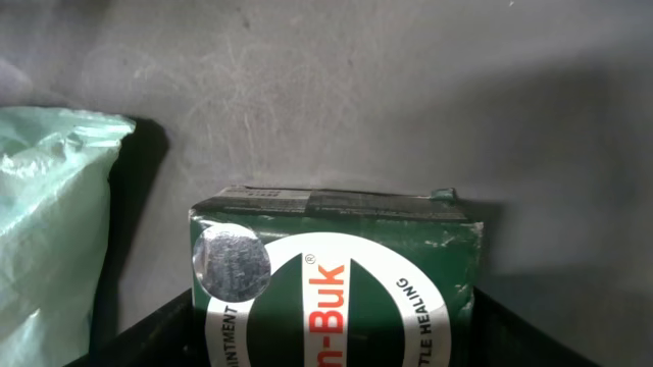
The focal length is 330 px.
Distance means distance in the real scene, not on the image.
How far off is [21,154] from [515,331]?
4.46 inches

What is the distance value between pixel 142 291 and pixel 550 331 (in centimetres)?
12.4

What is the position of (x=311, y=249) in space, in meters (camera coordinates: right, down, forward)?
(-0.004, 0.014, 0.071)

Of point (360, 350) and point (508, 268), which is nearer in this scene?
point (360, 350)

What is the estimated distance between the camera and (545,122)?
0.09 metres

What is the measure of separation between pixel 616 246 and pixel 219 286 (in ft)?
0.35

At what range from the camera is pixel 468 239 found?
0.07 meters

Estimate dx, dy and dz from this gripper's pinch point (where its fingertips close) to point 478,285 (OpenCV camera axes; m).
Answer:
(0.044, -0.004, 0.001)

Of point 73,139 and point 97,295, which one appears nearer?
point 73,139

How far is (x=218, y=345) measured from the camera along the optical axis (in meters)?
0.08

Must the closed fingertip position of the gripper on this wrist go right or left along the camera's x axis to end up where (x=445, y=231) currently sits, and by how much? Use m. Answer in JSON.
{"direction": "right", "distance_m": 0.025}

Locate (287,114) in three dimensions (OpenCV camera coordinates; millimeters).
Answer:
(-11, -19, 88)

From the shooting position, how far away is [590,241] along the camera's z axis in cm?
9.2

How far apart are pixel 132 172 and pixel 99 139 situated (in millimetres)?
17

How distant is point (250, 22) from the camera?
8.4cm

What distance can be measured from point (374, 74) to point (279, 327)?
0.215 feet

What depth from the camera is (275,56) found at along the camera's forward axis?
85mm

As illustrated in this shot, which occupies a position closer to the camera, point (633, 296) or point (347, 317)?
point (347, 317)

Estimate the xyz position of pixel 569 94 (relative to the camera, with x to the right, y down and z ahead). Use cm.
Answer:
(6.1, -2.3, 8.3)

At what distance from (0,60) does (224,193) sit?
7.1 cm

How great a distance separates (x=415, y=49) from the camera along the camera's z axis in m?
0.08

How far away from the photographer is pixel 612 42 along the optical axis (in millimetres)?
80

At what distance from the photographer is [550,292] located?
0.10m

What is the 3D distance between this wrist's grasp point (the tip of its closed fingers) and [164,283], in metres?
0.05
